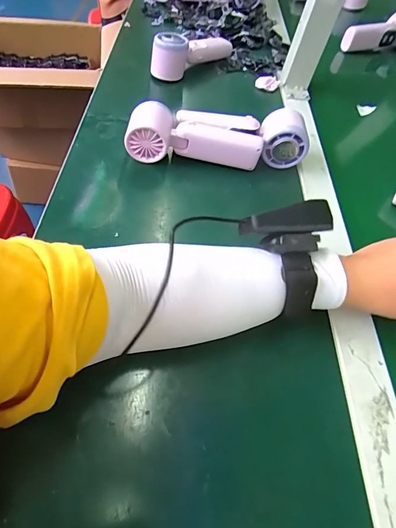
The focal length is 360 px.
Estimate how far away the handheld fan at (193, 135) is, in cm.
46.2
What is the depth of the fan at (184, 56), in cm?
60.5
